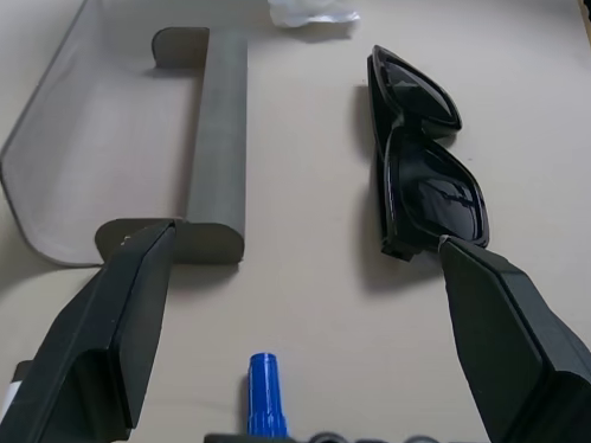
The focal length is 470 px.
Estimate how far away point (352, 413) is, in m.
0.157
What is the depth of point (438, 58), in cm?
31.0
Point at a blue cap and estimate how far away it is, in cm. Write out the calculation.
Pixel: (265, 421)
Opposite edges: (249, 395), (280, 395)
Size in the image = 280 - 249 = 31 px
Actual size ≈ 1.0 cm
Distance from the camera = focal length × actual size / size in the image = 470 × 1.0 / 31 = 15.2 cm
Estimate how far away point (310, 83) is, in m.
0.288
